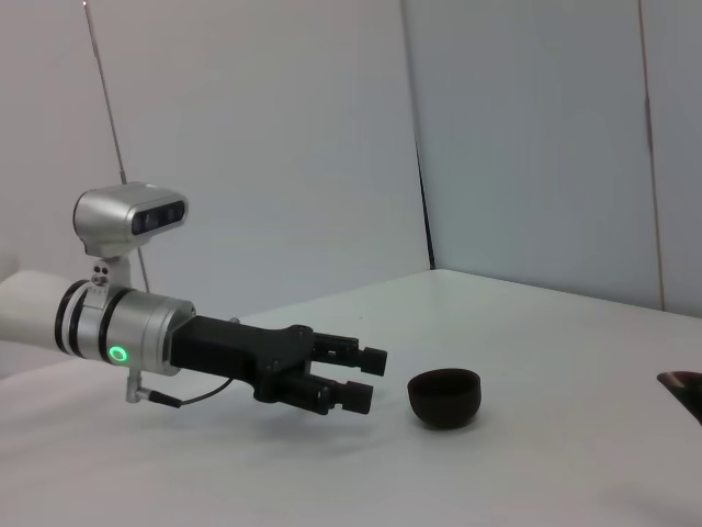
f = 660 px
> Tell me how wide the teacup is. [inches] A rough figure will do. Just the number.
2
